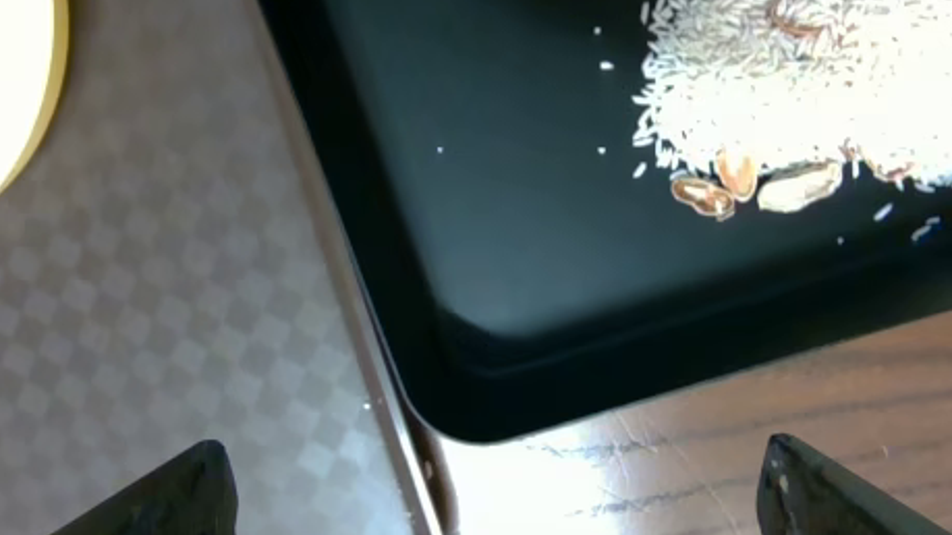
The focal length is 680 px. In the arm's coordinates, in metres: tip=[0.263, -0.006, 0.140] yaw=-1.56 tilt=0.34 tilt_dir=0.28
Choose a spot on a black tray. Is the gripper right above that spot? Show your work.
Black tray: at (569, 297)
Going straight down, the gripper lands at: (524, 306)
Error right in the image ≈ 0.016 m
Error up in the image ≈ 0.003 m
Image right, in the arm's axes = (cos(yaw), sin(yaw)) = (cos(-1.56), sin(-1.56)) = (0.011, -1.000)
Image up, in the arm's axes = (-sin(yaw), cos(yaw)) = (1.000, 0.011)
Move = error right × image right + error up × image up = 0.016 × (0.011, -1.000) + 0.003 × (1.000, 0.011) = (0.003, -0.016) m
Target = tip + move = (0.263, -0.006) + (0.003, -0.016) = (0.266, -0.022) m
Length of the move = √(0.003² + (-0.016)²) = 0.016 m
Lined up (within 0.02 m)? 0.016 < 0.02, so yes
